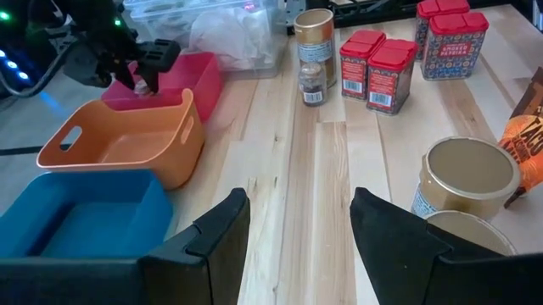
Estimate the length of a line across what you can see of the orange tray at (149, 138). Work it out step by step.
True span ≈ 21.5 cm
Edge pixels: (66, 121), (202, 142)
Span in pixels = √((202 - 66)² + (142 - 121)²) = 138 px
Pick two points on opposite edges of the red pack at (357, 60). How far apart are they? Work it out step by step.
True span ≈ 9.9 cm
Edge pixels: (347, 96), (366, 31)
Span in pixels = √((366 - 347)² + (96 - 31)²) = 68 px
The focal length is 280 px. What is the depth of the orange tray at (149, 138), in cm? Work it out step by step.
Depth = focal length · true span / span in pixels = 280 · 21.5 / 138 = 43.6 cm
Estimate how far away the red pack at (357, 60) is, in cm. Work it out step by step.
Depth = focal length · true span / span in pixels = 280 · 9.9 / 68 = 40.8 cm
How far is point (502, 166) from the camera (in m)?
0.191
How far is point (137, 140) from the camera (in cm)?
47.4
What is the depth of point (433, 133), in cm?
36.1
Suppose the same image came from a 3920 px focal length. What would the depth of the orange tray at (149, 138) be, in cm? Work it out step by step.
Depth = focal length · true span / span in pixels = 3920 · 21.5 / 138 = 610.7 cm
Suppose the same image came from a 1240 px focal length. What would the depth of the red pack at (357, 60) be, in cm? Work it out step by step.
Depth = focal length · true span / span in pixels = 1240 · 9.9 / 68 = 180.5 cm
